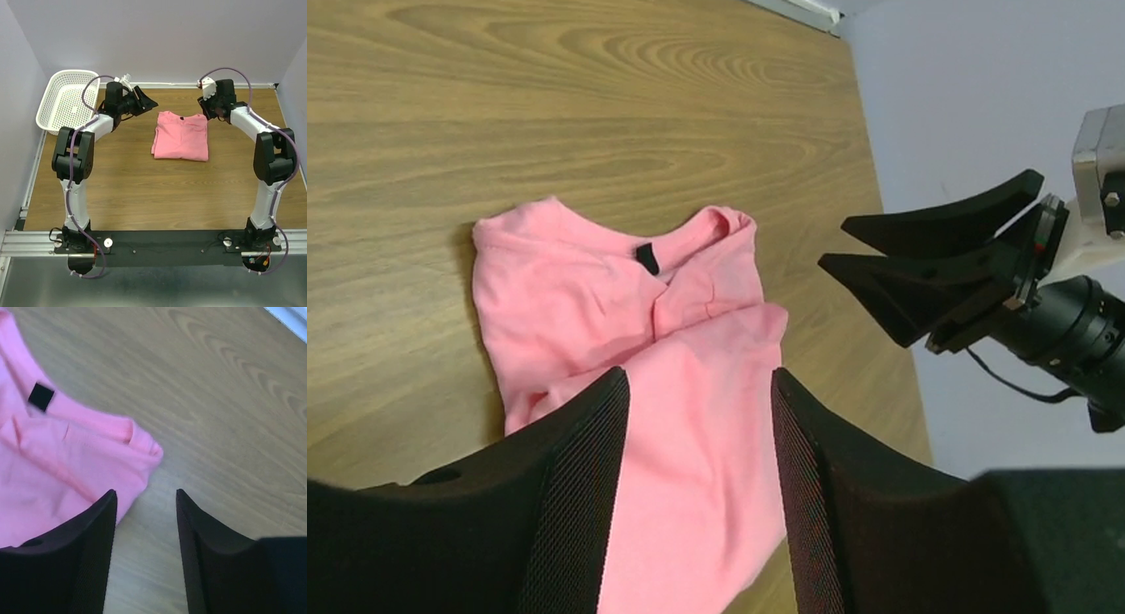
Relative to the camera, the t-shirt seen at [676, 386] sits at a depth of 29.5 cm.
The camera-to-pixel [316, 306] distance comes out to 18.9 cm.
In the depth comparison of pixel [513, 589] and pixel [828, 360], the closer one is pixel [513, 589].
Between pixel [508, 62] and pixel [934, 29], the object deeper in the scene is pixel [934, 29].
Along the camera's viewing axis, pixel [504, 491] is 6.5 cm out.
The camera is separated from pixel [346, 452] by 19.1 cm.
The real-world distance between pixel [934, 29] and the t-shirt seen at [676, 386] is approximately 61.5 cm.
